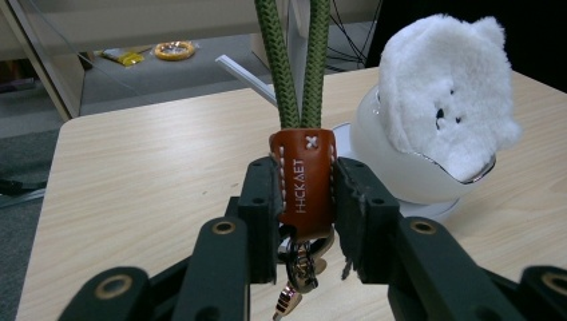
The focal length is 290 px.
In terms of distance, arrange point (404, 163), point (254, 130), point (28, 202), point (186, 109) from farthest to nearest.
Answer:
point (28, 202), point (186, 109), point (254, 130), point (404, 163)

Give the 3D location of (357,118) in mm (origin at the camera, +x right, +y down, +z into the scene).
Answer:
(72, -41, 281)

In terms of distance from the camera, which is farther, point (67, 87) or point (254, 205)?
point (67, 87)

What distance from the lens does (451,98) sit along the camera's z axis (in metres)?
0.249

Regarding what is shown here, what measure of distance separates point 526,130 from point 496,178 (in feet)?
0.493

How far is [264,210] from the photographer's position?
74 mm

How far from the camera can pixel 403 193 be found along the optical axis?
0.863 ft

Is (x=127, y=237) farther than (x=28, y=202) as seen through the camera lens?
No

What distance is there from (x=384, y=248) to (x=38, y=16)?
5.084 ft

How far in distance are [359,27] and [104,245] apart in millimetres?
2220

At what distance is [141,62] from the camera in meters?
1.958

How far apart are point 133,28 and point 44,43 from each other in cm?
34.7

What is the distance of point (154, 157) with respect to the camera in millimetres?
343

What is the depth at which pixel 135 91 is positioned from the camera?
1.669 meters

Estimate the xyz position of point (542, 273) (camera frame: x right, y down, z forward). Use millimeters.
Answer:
(53, 23, 59)

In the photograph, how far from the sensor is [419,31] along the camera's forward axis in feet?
0.750

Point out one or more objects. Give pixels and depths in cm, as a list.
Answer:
- metal clasp (298, 274): 9.7 cm
- keychain (302, 183): 9.8 cm

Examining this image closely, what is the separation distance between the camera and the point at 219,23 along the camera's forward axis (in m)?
1.360
